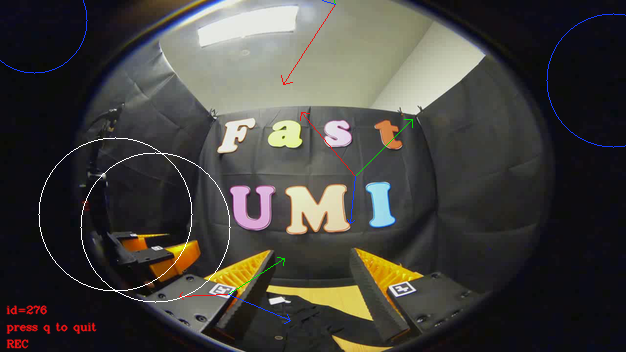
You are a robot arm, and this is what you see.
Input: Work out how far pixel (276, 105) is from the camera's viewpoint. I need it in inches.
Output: 93.3 in
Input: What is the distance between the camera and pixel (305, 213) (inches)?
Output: 35.1 in
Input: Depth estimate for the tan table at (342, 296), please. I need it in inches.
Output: 23.0 in
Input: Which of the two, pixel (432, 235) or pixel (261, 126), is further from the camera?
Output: pixel (261, 126)
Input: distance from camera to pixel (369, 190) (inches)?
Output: 35.1 in
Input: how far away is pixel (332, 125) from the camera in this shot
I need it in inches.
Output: 40.8 in
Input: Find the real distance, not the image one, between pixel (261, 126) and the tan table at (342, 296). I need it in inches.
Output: 50.7 in
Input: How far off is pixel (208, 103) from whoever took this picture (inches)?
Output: 78.5 in
